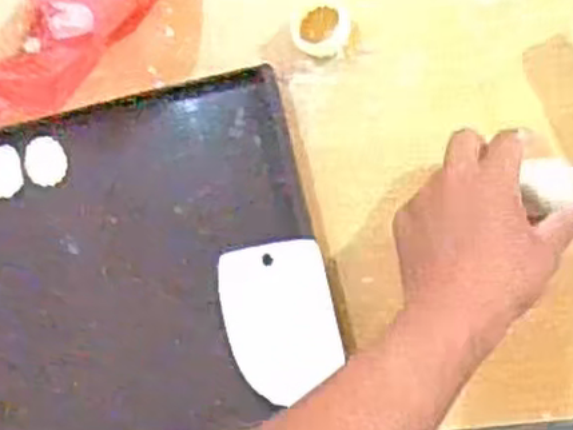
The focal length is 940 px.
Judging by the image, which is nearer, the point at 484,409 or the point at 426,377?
the point at 426,377

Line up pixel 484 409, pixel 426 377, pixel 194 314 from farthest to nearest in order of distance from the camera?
pixel 194 314 → pixel 484 409 → pixel 426 377

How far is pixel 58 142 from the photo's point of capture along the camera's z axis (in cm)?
69.1

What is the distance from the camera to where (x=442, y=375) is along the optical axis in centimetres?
48.5

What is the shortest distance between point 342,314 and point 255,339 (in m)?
0.065

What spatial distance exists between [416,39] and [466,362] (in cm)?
25.1

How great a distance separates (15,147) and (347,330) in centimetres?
27.7

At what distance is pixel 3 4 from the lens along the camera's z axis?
682mm

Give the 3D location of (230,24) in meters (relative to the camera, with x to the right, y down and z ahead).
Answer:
(-0.040, -0.136, 0.678)

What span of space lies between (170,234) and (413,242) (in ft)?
0.657

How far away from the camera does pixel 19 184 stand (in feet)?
2.303

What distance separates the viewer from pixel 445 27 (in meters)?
0.645

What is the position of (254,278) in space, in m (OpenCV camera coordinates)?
(-0.022, 0.044, 0.653)

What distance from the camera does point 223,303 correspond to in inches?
26.04

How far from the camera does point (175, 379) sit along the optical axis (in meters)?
0.683

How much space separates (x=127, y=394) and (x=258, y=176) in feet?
0.619

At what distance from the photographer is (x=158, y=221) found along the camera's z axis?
681 millimetres

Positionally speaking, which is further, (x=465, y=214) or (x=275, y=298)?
(x=275, y=298)

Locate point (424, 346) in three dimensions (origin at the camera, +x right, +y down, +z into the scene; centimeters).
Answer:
(7.3, 7.0, 49.0)

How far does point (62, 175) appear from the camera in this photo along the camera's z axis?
2.286ft

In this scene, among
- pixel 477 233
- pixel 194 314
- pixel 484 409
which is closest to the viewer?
pixel 477 233

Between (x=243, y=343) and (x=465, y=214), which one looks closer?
(x=465, y=214)

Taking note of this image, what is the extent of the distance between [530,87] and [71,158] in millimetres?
330
